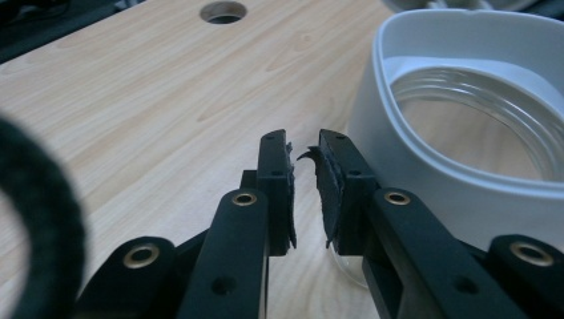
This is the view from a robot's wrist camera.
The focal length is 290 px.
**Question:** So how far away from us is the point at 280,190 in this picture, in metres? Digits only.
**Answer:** 0.083

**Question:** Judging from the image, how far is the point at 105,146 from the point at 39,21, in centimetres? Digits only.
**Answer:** 181.4

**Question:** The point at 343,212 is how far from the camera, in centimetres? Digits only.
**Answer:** 8.2

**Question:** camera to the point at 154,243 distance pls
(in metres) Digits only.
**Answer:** 0.064

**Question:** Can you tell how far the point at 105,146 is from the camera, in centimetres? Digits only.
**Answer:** 19.6

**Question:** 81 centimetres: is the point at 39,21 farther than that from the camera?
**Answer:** Yes.

